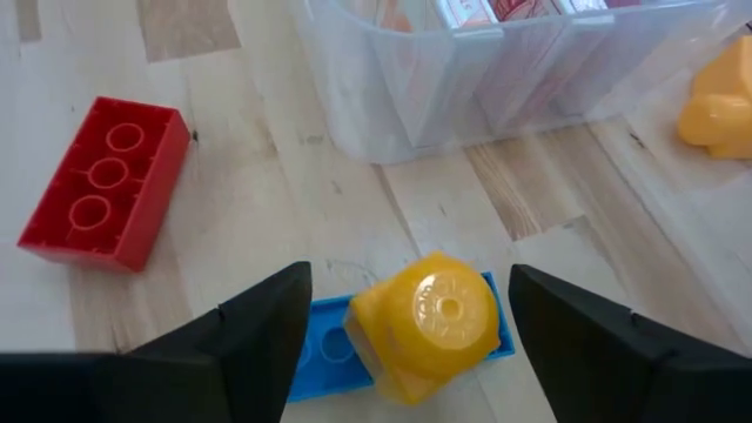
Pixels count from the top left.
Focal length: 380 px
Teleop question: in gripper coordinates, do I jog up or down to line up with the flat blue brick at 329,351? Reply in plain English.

In the gripper's own frame, the vertical direction toward the flat blue brick at 329,351 is down.

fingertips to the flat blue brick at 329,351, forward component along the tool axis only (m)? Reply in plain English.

The approach-axis offset between the TCP and the flat blue brick at 329,351 is 0.017 meters.

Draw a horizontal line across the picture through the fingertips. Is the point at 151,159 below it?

No.

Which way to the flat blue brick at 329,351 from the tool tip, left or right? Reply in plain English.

The flat blue brick at 329,351 is positioned to the gripper's left.

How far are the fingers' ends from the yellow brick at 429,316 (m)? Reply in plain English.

The straight-line distance between the gripper tips and the yellow brick at 429,316 is 0.023 meters.

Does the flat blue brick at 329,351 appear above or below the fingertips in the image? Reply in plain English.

In the image, the flat blue brick at 329,351 is below the fingertips.

